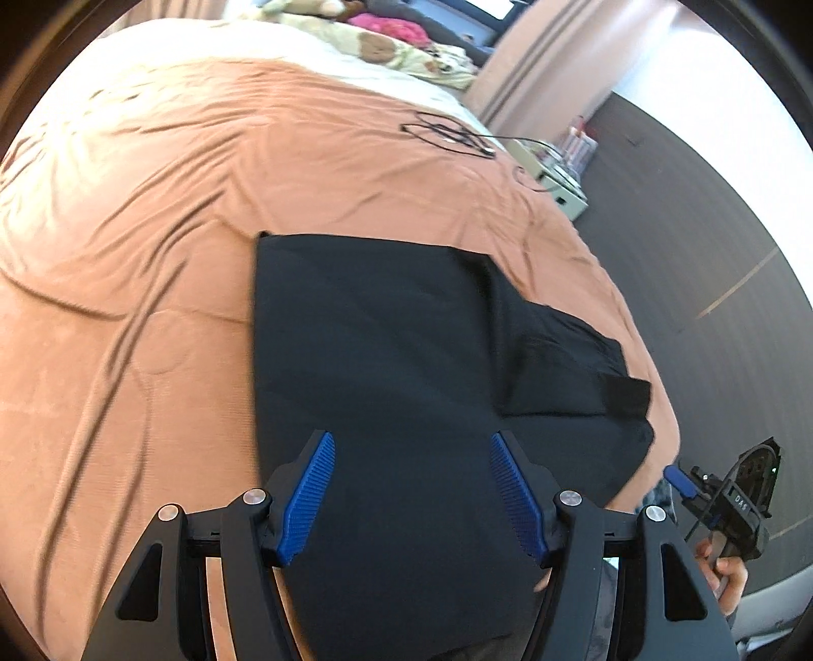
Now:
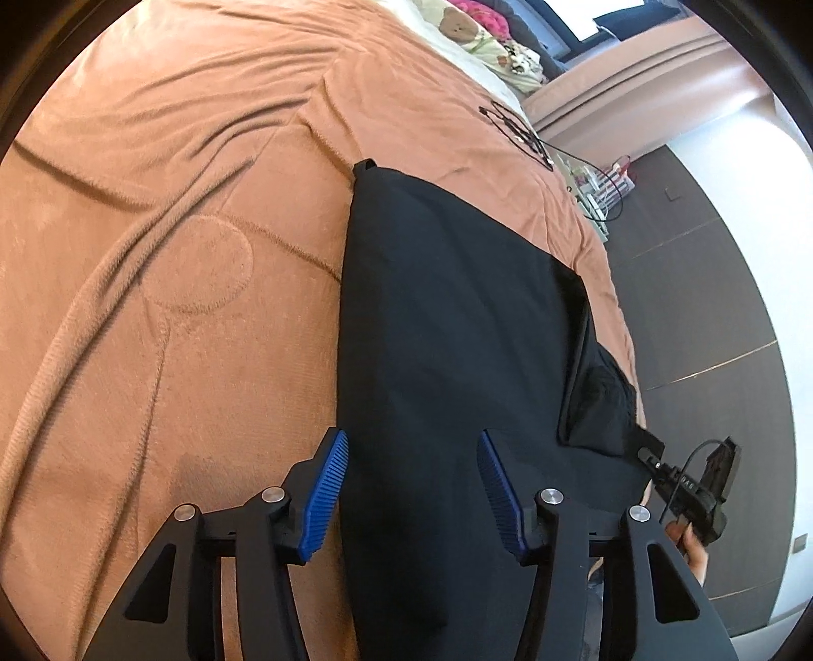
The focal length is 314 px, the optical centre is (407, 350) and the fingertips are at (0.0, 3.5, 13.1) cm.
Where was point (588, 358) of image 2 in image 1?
[515, 329]
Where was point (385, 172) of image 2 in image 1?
[273, 239]
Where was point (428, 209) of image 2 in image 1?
[302, 257]
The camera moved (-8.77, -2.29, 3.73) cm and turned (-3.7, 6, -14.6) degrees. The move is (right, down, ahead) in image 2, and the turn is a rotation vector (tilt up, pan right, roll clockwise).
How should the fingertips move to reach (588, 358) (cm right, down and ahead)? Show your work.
In image 1: (515, 329)
Lens distortion: too large to triangulate
Depth ≈ 24.6 cm
Right of the camera ≈ 16.1 cm
Down from the camera ≈ 0.7 cm
From the fingertips = (right, down, depth) - fingertips = (16.1, 0.7, 24.6) - (0.0, 3.5, 13.1) = (16.1, -2.8, 11.5) cm
Would closing now pinch that exact spot? no
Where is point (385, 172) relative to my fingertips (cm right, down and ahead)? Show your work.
In image 1: (273, 239)
Lens distortion: too large to triangulate
Depth ≈ 16.2 cm
Right of the camera ≈ -1.3 cm
Down from the camera ≈ -10.4 cm
From the fingertips = (right, down, depth) - fingertips = (-1.3, -10.4, 16.2) - (0.0, 3.5, 13.1) = (-1.3, -13.9, 3.1) cm
Would closing now pinch that exact spot? no
